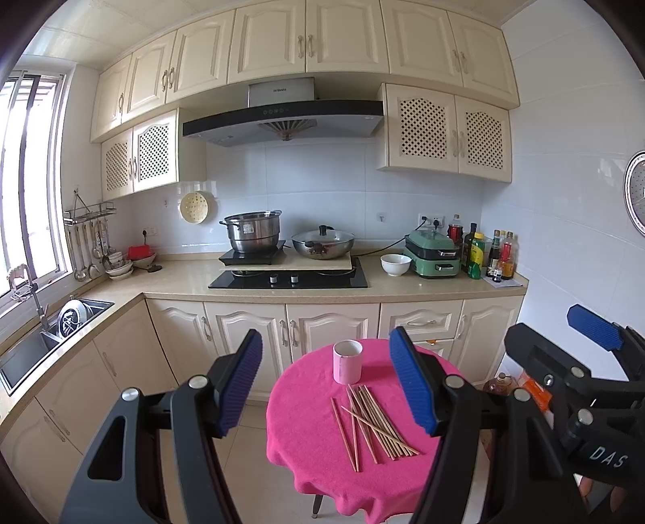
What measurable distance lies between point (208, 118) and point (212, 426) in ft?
3.807

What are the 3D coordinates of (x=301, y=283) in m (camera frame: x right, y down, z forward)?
(-0.107, 0.060, 1.146)

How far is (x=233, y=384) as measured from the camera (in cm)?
8.4

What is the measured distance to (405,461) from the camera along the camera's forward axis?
395mm

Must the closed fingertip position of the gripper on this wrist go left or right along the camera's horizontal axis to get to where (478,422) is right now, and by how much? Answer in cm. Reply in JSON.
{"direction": "right", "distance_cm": 5.0}

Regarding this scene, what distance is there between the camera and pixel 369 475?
375 millimetres

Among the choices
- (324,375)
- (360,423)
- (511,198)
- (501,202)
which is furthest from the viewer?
(501,202)

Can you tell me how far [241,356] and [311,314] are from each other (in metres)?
0.973

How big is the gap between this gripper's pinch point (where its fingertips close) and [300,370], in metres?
0.646

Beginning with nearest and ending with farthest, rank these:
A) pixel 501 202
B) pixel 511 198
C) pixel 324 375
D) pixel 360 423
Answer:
pixel 360 423
pixel 324 375
pixel 511 198
pixel 501 202

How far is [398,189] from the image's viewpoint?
4.630ft

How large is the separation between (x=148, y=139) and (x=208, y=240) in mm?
813

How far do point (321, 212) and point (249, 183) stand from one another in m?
0.492

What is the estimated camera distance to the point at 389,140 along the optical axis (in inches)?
40.59

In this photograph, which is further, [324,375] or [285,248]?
[285,248]

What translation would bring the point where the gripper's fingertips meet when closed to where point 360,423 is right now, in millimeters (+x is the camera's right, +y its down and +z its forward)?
(87, 334, 382)

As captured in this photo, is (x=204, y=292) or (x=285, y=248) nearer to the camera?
(x=204, y=292)

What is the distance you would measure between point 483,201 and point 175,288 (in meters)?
1.931

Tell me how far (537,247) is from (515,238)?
0.190 meters

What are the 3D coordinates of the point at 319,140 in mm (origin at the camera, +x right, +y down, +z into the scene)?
(-32, -770, 1333)

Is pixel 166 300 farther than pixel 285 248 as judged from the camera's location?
No

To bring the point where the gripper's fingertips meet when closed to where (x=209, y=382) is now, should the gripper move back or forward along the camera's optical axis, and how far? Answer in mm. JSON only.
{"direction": "back", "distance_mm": 52}

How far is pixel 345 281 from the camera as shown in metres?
1.159

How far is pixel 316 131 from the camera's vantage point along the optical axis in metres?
1.204

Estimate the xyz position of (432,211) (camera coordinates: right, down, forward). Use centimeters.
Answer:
(68.9, -37.1, 144.4)

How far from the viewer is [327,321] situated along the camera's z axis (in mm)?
1070

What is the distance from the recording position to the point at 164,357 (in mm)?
1198
